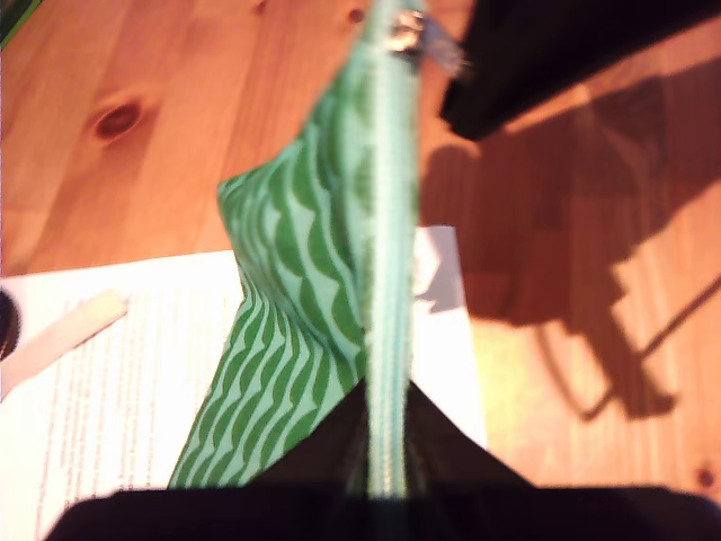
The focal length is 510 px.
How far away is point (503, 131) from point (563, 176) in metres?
0.040

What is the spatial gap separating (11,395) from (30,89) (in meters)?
0.188

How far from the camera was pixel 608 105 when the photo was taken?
0.873 ft

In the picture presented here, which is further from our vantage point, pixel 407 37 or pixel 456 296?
pixel 456 296

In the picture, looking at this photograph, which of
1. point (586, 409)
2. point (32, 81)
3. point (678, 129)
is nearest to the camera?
point (586, 409)

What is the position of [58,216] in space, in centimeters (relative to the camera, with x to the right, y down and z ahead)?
(-16.9, -3.3, 27.9)

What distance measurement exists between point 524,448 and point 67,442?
0.206 m

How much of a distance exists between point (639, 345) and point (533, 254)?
60mm

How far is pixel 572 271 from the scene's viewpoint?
9.40 inches

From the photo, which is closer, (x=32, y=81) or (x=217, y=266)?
(x=217, y=266)

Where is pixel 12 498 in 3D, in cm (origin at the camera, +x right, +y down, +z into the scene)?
(-16.1, 10.0, 22.9)

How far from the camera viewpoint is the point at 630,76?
0.889ft

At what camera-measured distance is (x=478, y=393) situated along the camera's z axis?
225 mm

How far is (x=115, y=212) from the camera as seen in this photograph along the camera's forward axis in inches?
10.88

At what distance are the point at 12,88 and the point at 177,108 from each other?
0.113 m

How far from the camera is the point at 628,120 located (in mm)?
262

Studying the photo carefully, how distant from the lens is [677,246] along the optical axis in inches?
9.35

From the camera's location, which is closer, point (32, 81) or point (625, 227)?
point (625, 227)

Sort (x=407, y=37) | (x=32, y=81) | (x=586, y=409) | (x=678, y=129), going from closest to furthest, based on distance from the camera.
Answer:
(x=407, y=37)
(x=586, y=409)
(x=678, y=129)
(x=32, y=81)

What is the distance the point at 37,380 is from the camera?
9.76 inches

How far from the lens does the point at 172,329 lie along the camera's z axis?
24.9 cm

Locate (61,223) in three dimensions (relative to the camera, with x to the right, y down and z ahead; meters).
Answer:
(-0.166, -0.029, 0.278)

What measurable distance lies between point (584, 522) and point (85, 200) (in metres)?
0.297
